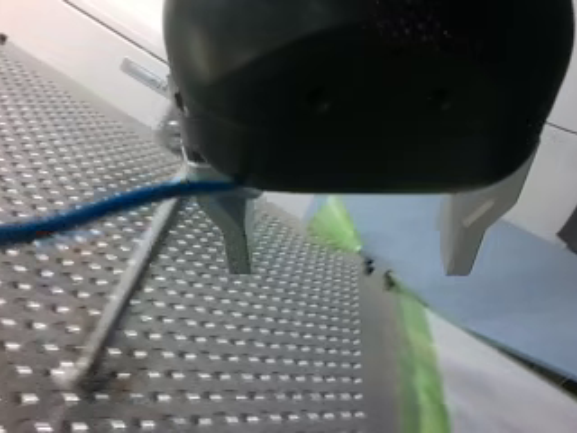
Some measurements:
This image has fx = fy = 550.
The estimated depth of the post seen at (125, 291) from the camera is 8.4 inches.
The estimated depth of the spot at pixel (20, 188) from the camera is 13.6 inches.
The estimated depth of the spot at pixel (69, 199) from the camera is 14.4 inches.
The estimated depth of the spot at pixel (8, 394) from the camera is 7.7 inches.
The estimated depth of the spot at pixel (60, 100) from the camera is 22.4 inches.
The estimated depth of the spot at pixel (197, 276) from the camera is 14.3 inches.
